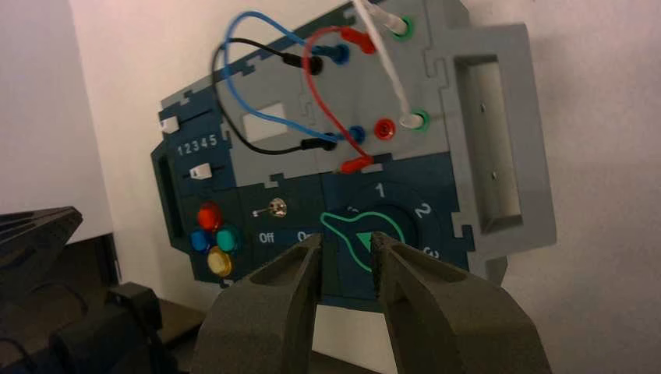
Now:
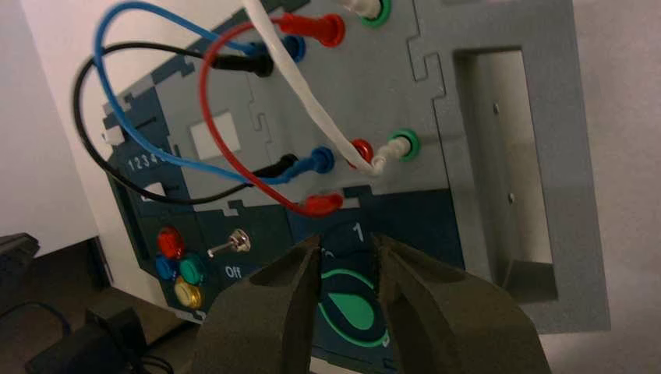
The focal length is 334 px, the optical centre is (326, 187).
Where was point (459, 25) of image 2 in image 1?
[458, 40]
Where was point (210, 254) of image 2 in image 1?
[255, 215]
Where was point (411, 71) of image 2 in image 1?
[425, 70]
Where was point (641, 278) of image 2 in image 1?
[588, 238]
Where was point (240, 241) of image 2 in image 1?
[278, 208]
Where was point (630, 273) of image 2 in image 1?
[581, 234]
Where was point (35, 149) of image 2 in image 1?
[67, 147]
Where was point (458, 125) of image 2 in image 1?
[456, 106]
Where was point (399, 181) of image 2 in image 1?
[413, 148]
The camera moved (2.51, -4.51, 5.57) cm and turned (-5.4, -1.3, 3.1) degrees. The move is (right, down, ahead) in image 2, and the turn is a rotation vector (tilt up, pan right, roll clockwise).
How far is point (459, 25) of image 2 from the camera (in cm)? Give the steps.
In image 1: (458, 40)
Lens distortion: small
Corrected for the turn = (458, 40) rotated by (5.4, 1.3, -3.1) degrees = (464, -9)
Disparity in y = -9 - 25 = -34 px
Pixels from centre = -9 - 187 = -196 px
Depth = (focal length * move down - pixels from centre * move ahead) / disparity = (334 * (-4.51) - (-196) * 5.57) / (-34) = (-1506.34 - (-1091.72)) / (-34) = -414.62 / (-34) = 12.2 cm
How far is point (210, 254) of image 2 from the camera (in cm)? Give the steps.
In image 1: (255, 215)
Lens distortion: small
Corrected for the turn = (255, 215) rotated by (5.4, 1.3, -3.1) degrees = (264, 187)
Disparity in y = 187 - 254 = -67 px
Pixels from centre = 187 - 187 = 0 px
Depth = (focal length * move down - pixels from centre * move ahead) / disparity = (334 * (-4.51) - 0 * 5.57) / (-67) = (-1506.34 - 0) / (-67) = -1506.34 / (-67) = 22.5 cm
